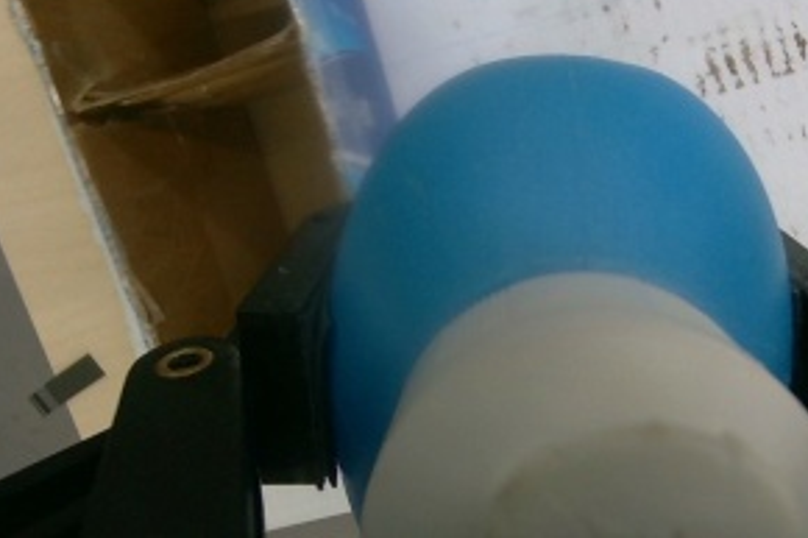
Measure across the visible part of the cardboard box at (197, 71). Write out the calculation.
Actual size ≈ 9.9 cm
Opposite edges: (58, 118), (296, 38)
Size in pixels = √((296 - 58)² + (118 - 38)²) = 251 px
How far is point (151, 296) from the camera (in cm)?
25.3
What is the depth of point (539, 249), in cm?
7.2
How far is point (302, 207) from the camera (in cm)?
39.9
